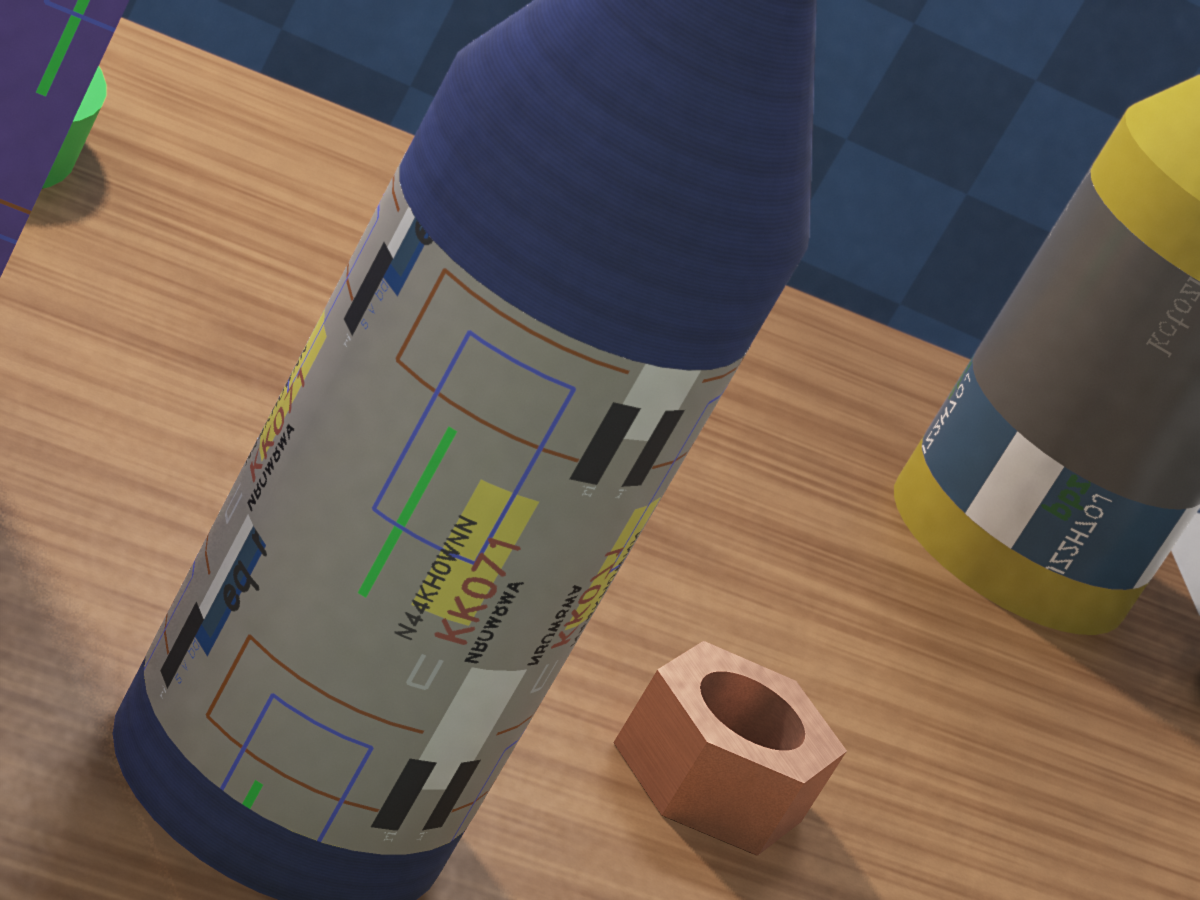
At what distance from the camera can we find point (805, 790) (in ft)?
2.32

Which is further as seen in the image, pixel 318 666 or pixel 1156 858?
pixel 1156 858

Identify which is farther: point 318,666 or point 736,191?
point 318,666

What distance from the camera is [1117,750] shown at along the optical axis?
2.703 ft

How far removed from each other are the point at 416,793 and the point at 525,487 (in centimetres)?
6.8

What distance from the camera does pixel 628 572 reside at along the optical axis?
2.565 ft

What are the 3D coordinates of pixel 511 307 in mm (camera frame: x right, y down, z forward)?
(-14, -23, 564)

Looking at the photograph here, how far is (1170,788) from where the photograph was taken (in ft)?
2.69

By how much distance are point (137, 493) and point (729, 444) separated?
19.8cm

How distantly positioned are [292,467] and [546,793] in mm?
123

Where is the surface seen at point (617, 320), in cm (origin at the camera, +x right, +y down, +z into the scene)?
(0.3, -2.1, 56.3)

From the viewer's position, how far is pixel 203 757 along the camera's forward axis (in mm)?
613

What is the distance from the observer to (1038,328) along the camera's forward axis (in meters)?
0.84

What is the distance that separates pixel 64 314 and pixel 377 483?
195 mm

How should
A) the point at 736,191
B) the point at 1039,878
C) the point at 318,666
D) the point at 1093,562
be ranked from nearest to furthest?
the point at 736,191
the point at 318,666
the point at 1039,878
the point at 1093,562

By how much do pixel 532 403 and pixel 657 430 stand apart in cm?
2.4

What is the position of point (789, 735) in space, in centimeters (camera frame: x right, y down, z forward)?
(4.0, 6.0, 72.2)

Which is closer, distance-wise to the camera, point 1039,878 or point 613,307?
point 613,307

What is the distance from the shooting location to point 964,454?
0.86 metres

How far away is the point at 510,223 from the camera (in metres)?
0.56

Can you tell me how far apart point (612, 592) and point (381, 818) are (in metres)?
0.17

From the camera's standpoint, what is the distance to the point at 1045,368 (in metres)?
0.84

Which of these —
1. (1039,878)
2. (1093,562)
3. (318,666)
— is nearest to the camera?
(318,666)
